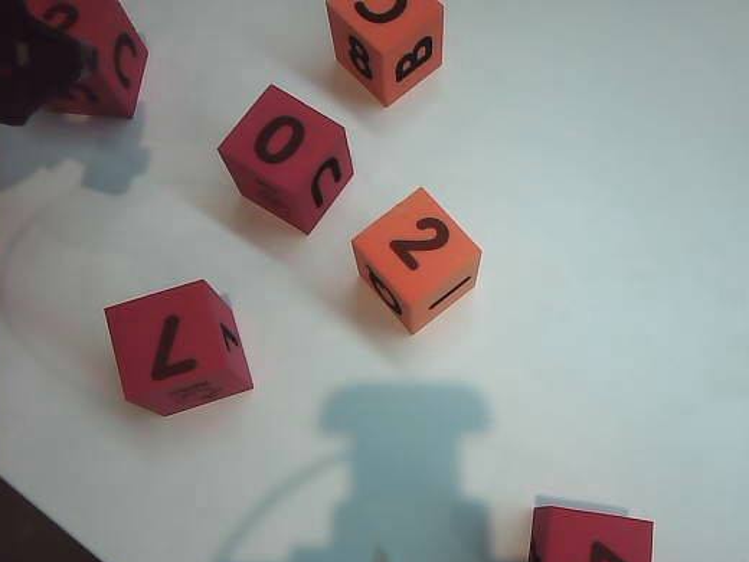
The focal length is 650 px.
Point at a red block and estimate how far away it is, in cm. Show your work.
Pixel: (176, 339)
Opposite edges: (159, 291), (194, 406)
Apparent size = √((194 − 159)² + (406 − 291)²) = 120 px
True size ≈ 6.5 cm
Depth = focal length × true size / apparent size = 650 × 6.5 / 120 = 35.2 cm
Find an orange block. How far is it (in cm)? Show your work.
Pixel: (418, 260)
Opposite edges: (381, 218), (455, 301)
Apparent size = √((455 − 381)² + (301 − 218)²) = 111 px
True size ≈ 6.4 cm
Depth = focal length × true size / apparent size = 650 × 6.4 / 111 = 37.5 cm
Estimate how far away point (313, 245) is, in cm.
40.2
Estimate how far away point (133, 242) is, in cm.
39.6
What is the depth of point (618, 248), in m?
0.412
